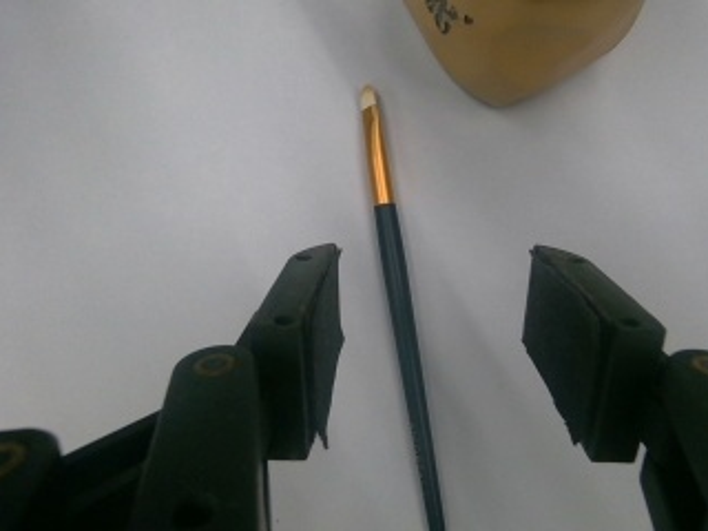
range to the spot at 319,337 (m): 0.088
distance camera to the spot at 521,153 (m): 0.166
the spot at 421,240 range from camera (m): 0.165
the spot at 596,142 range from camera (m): 0.164
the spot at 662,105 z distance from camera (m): 0.164
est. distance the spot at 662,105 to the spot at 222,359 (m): 0.174
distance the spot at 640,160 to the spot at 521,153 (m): 0.043
